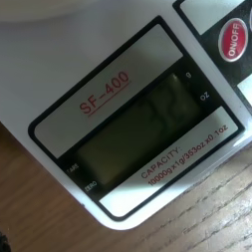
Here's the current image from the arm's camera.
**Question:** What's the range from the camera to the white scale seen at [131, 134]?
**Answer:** 13 cm

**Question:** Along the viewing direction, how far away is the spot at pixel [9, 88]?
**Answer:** 13 cm

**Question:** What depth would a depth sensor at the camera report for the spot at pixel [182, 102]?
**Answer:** 13 cm

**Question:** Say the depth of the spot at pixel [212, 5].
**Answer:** 12 cm

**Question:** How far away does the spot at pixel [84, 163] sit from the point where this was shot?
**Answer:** 13 cm

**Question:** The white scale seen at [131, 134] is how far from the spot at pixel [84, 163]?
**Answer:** 2 cm

